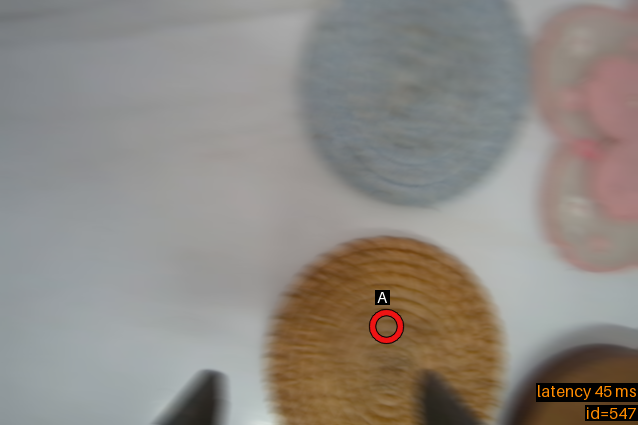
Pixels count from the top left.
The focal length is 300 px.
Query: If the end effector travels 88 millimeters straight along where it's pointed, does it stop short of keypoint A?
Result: no
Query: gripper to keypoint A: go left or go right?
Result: Hmm, right.
